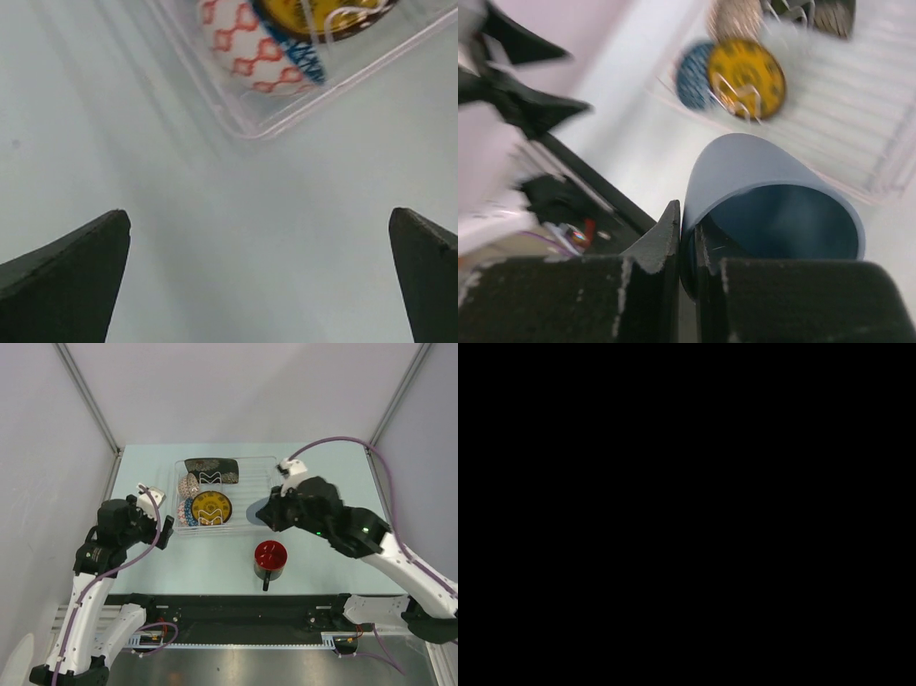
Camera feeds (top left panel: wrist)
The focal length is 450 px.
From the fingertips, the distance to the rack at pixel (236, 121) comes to 253 mm.
